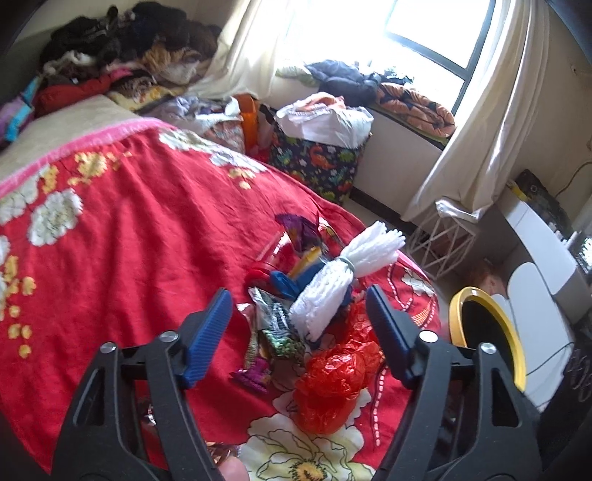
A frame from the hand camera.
Depth to the spot at pixel (183,104), please. Answer in mm. 1014 millimetres.
Depth to the spot at pixel (271,50), please. Answer in mm. 1174 millimetres.
Depth to the spot at pixel (124,214), please. Answer in mm. 223 millimetres.
Depth to the spot at pixel (147,151), please. Answer in mm. 357 millimetres.
Depth to the spot at pixel (337,325), please. Answer in mm. 223 millimetres.
